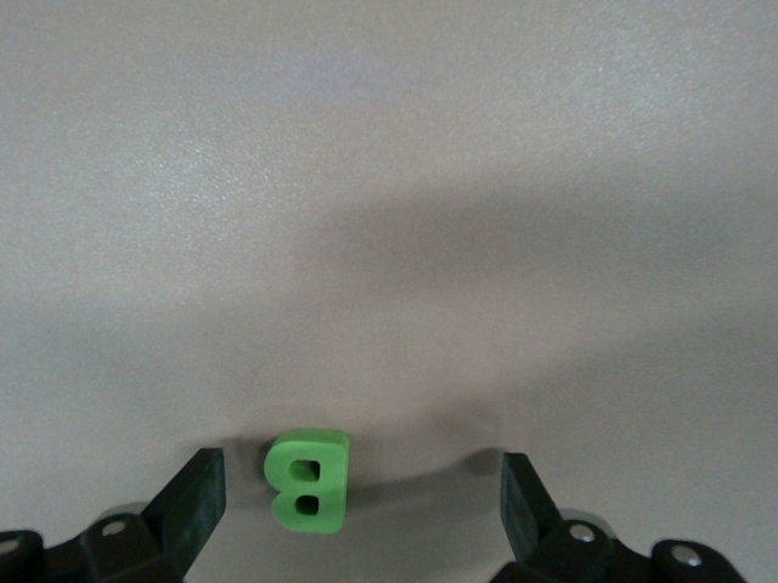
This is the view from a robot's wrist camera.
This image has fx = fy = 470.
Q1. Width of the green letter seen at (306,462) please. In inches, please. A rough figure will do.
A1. The green letter seen at (306,462): about 1 inch.

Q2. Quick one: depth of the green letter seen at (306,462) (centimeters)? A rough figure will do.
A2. The camera is 15 centimeters from the green letter seen at (306,462).

